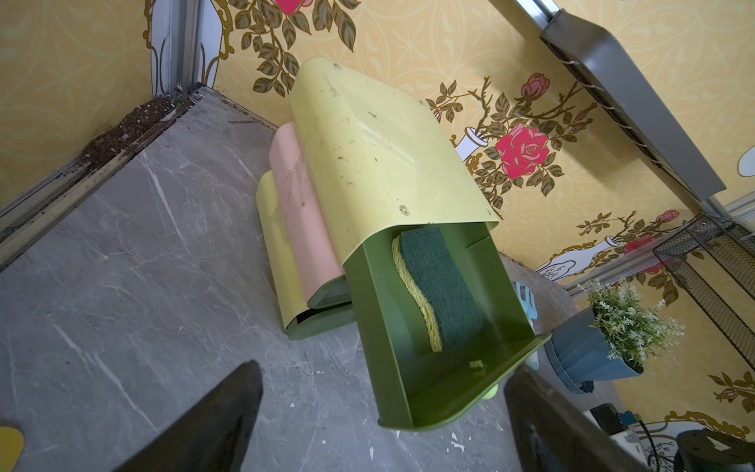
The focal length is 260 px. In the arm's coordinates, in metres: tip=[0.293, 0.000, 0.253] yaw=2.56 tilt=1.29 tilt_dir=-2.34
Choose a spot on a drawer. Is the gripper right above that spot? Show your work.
Drawer: at (375, 318)
Where the gripper would land: (240, 453)
Offset right in the image ≈ 0.035 m
Offset up in the image ≈ 0.056 m
Image right, in the arm's axes = (cos(yaw), sin(yaw)) = (cos(2.56), sin(2.56)) = (-0.836, 0.549)
Image up, in the arm's axes = (-sin(yaw), cos(yaw)) = (-0.549, -0.836)
Move = offset right · image right + offset up · image up = 0.035 · (-0.836, 0.549) + 0.056 · (-0.549, -0.836) = (-0.060, -0.028) m
Goal = tip + move = (0.293, 0.000) + (-0.060, -0.028) = (0.233, -0.028) m
Distance to move = √((-0.060)² + (-0.028)²) = 0.066 m
Lined up (within 0.02 m)? 0.066 ≥ 0.02, so no
